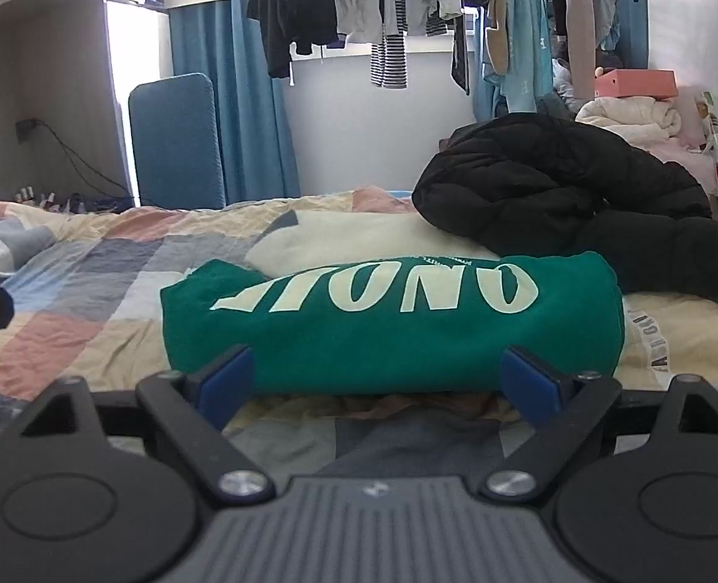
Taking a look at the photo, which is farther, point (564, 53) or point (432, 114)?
point (432, 114)

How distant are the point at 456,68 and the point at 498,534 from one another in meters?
1.864

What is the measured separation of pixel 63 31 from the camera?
4.176 feet

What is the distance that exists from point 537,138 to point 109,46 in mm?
1582

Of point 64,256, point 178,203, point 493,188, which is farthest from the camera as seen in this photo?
point 178,203

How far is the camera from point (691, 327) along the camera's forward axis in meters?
0.450

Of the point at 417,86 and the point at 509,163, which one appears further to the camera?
the point at 417,86

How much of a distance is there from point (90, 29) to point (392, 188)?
192.0cm

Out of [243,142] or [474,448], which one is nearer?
[474,448]

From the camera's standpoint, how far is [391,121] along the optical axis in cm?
251.4

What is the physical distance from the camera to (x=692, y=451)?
0.180 ft

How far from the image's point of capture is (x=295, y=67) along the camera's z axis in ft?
7.543

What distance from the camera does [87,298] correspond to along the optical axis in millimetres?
754

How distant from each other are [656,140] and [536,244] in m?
1.329

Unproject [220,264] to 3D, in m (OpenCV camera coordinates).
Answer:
(-0.193, -0.035, 0.611)

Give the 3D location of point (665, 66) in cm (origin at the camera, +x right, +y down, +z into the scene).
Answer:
(158.9, -113.3, 174.8)

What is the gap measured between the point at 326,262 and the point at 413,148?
2095 millimetres

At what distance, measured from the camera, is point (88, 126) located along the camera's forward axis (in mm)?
1490

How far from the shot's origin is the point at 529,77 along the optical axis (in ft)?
4.823

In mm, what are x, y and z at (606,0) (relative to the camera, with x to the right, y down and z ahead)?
(964, -1113, 1309)

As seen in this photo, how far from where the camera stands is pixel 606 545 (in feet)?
0.141

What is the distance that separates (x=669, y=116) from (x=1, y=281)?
244.0 cm

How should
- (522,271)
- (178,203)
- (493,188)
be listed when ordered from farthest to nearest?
(178,203)
(493,188)
(522,271)
